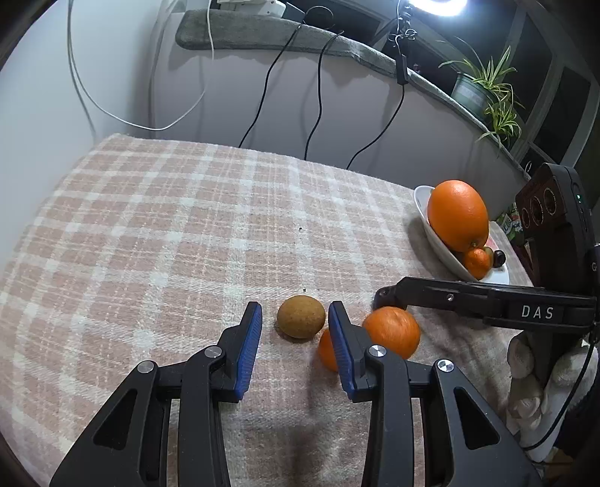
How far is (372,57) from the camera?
0.975 feet

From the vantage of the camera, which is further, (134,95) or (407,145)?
(407,145)

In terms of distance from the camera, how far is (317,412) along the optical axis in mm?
101

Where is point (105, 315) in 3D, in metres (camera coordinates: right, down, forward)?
(-0.112, 0.039, 0.096)

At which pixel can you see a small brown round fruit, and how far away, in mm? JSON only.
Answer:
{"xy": [301, 316], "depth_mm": 120}

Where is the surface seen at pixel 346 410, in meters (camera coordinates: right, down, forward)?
(0.028, 0.091, 0.105)

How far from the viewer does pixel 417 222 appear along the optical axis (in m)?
0.268

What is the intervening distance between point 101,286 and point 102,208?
79mm

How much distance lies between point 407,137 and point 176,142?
0.472 metres

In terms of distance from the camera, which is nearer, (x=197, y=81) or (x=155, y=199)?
(x=155, y=199)

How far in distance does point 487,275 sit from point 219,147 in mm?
374

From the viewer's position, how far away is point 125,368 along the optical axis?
0.275ft

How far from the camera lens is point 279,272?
0.157 meters

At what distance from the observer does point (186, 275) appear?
13.4 centimetres

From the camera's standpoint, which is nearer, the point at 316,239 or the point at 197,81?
the point at 316,239

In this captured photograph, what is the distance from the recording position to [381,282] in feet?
0.593

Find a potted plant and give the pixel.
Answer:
(484, 89)

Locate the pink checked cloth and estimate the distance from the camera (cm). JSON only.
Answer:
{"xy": [168, 232], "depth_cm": 15.0}

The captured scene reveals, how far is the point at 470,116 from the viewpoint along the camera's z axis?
37.7cm

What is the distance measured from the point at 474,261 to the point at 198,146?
344 millimetres
